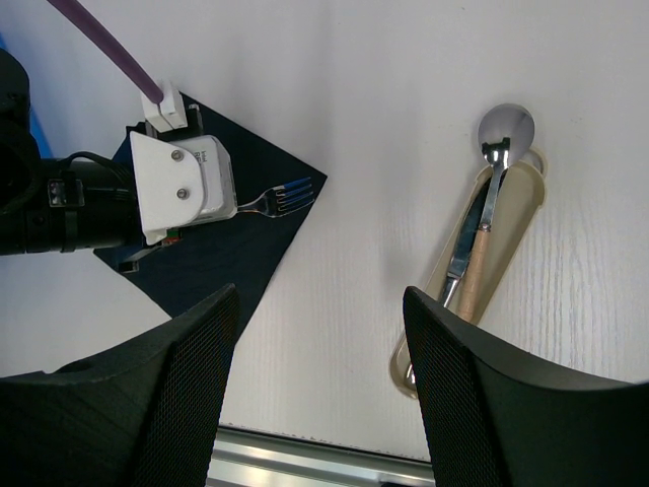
Measured across, the fork at (x=278, y=202) comes to 0.026 metres.
The estimated length of the fork at (x=278, y=202) is 0.066 metres.
Of the beige holder at (x=521, y=195) and the fork at (x=278, y=202), the more remote from the camera is the fork.
